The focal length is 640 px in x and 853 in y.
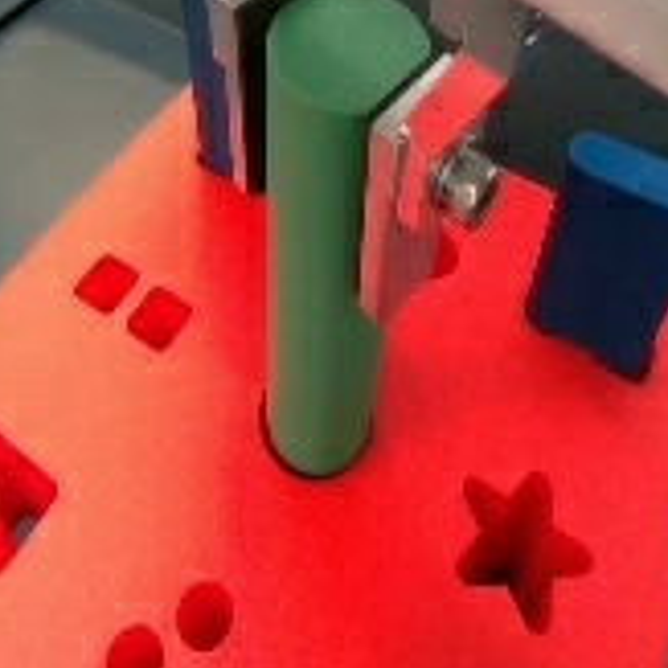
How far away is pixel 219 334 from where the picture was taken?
0.715 feet

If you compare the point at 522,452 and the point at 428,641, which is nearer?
the point at 428,641

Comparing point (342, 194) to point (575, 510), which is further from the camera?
point (575, 510)

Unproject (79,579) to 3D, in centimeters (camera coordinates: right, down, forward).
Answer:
(-7.1, 5.1, 17.3)

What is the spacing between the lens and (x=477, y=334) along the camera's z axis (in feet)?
0.723

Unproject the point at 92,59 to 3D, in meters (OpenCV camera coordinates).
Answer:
(-0.149, -0.127, 0.386)

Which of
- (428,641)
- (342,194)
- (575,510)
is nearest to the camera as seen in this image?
(342,194)

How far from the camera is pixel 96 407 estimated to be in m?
0.201

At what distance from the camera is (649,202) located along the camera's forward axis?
180 millimetres

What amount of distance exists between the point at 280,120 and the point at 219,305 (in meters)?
0.103

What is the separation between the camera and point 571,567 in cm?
18.7

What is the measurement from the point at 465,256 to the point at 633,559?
0.096 metres

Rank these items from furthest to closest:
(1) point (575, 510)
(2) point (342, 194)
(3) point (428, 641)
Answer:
(1) point (575, 510) > (3) point (428, 641) > (2) point (342, 194)

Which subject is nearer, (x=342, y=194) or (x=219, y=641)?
(x=342, y=194)

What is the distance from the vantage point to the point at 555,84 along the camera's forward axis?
0.306m

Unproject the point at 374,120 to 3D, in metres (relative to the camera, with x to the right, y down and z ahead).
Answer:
(0.008, -0.031, 0.123)

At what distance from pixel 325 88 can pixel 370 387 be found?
0.076 m

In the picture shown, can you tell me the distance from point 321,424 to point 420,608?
1.80 inches

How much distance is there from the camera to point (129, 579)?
0.174m

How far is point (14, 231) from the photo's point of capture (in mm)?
312

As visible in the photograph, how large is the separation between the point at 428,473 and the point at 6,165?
270 mm

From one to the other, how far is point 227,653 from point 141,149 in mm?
166

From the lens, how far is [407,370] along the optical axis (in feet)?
0.694
